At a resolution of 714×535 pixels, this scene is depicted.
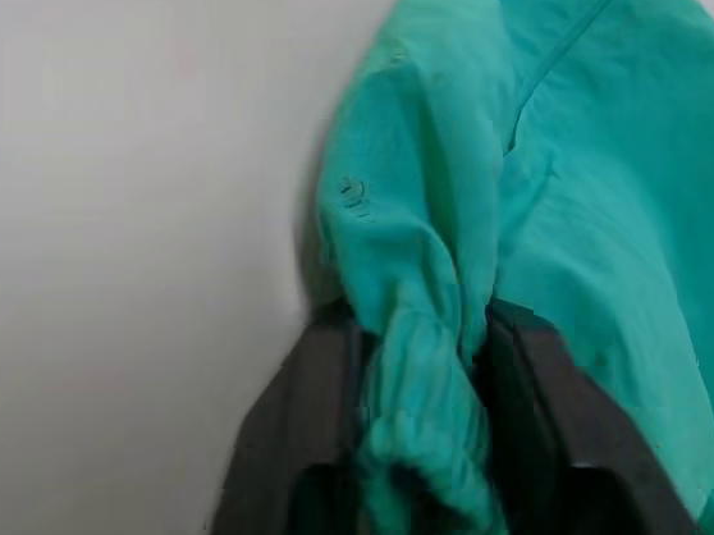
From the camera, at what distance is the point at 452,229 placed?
8.6cm

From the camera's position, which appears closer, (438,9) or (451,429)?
(451,429)

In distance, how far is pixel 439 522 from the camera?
0.233 ft

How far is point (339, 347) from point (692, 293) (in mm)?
107

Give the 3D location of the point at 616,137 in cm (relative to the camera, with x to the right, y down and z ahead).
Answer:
(6.8, -3.4, 13.1)

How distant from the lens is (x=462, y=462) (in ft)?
0.221

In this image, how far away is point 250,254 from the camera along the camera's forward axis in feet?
0.298

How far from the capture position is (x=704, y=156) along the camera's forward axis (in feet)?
0.425

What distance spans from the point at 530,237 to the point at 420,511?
0.191ft

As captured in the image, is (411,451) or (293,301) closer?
(411,451)

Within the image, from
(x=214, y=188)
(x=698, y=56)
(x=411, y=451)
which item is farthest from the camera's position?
(x=698, y=56)

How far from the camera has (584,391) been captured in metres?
0.066

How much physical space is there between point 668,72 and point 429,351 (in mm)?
111

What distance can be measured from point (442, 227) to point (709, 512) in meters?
0.101

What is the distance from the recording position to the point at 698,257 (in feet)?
0.424

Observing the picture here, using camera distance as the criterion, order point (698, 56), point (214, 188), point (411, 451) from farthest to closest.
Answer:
point (698, 56), point (214, 188), point (411, 451)

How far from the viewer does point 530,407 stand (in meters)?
0.065

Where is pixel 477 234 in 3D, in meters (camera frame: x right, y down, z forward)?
(0.021, -0.006, 0.086)

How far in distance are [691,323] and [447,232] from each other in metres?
0.084

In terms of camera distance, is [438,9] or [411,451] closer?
[411,451]

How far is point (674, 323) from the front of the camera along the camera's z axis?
109 millimetres

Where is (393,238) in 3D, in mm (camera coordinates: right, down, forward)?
(6, -5, 82)

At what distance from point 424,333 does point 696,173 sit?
0.102 m
